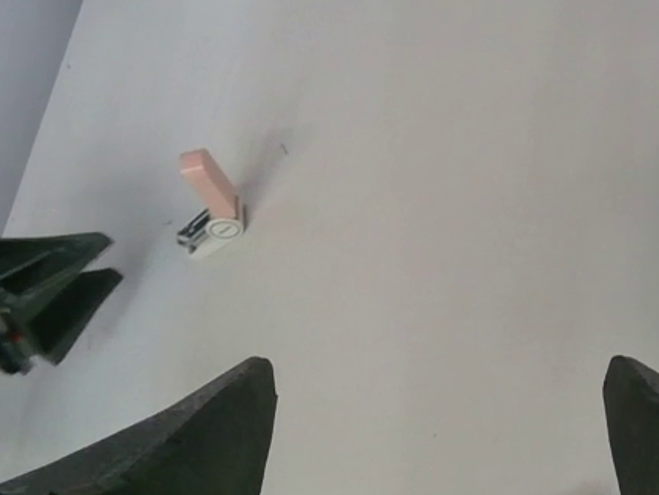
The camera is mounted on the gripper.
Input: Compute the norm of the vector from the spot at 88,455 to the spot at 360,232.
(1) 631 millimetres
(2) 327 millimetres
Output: 2
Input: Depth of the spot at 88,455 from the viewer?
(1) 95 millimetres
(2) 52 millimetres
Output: 1
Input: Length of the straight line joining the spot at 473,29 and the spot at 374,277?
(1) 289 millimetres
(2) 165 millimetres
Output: 2
